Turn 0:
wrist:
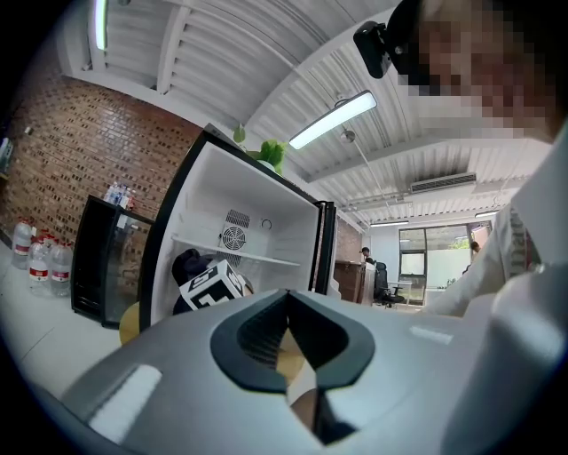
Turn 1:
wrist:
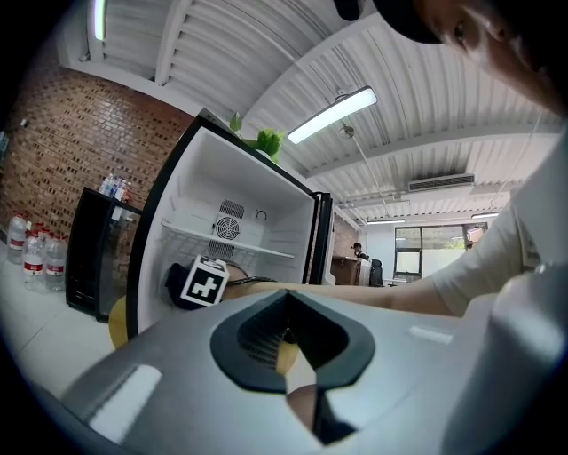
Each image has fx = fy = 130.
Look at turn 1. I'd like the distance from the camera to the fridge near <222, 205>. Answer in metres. 0.43
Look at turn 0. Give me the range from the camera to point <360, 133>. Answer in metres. 1.65
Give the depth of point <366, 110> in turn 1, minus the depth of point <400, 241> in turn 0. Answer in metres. -2.16
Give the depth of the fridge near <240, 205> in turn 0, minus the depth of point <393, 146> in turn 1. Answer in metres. -1.13
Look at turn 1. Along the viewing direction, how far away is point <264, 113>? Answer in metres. 1.65
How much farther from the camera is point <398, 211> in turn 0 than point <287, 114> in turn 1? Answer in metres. 1.61
